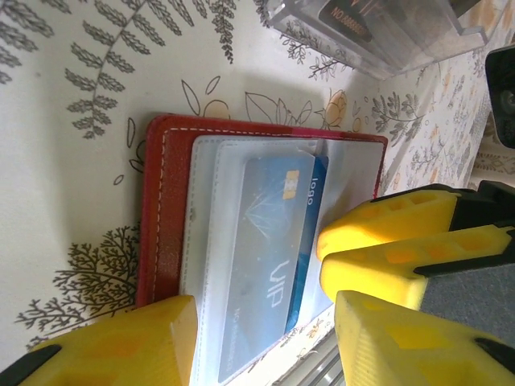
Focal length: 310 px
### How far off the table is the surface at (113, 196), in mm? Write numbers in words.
zero millimetres

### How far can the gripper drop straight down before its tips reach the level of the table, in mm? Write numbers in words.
twenty-six millimetres

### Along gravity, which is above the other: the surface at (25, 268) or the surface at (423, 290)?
the surface at (423, 290)

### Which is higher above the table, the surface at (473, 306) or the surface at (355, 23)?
the surface at (473, 306)

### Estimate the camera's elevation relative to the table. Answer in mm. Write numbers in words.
seventy-four millimetres

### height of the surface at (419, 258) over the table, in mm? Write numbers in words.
fifty-five millimetres

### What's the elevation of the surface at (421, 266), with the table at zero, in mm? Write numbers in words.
fifty-seven millimetres

